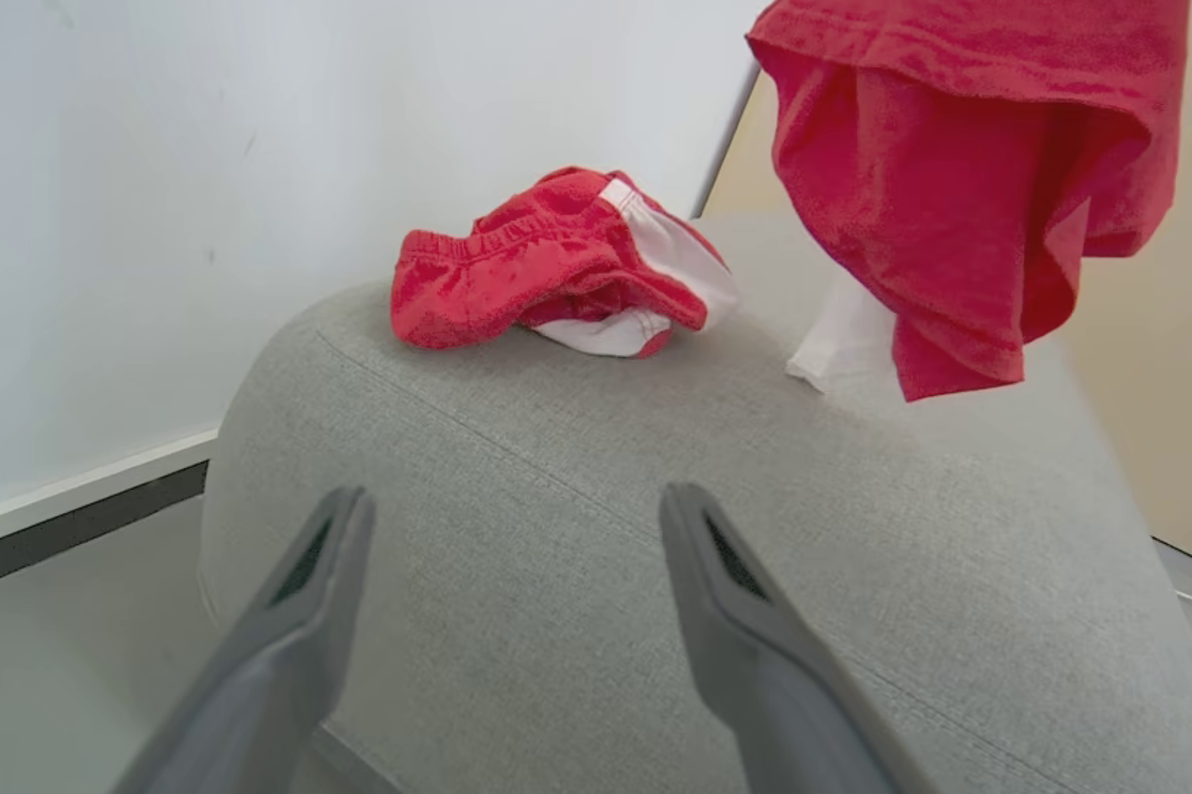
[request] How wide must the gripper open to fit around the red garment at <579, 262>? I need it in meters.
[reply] 0.102
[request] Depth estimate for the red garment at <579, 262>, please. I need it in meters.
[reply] 0.354
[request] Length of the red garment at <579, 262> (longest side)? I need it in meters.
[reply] 0.185
